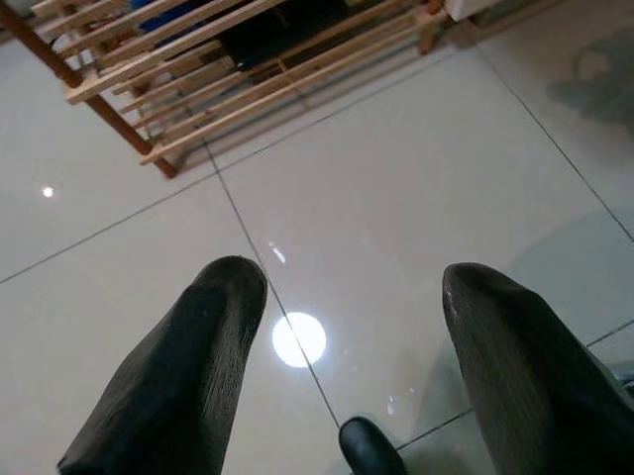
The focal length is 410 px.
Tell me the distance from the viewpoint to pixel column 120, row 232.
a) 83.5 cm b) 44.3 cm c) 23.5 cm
a
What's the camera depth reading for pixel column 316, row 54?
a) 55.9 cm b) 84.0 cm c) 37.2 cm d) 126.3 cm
b
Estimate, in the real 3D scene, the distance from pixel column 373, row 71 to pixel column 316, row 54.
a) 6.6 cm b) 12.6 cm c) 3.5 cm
b
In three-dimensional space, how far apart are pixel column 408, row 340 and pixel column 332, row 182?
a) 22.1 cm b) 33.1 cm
b
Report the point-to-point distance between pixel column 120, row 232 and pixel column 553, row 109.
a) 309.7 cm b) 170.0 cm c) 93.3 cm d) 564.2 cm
c
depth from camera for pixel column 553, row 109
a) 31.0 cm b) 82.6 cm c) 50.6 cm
b
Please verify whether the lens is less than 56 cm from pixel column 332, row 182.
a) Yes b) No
b
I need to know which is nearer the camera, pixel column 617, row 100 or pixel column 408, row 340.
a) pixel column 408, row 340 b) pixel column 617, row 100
a
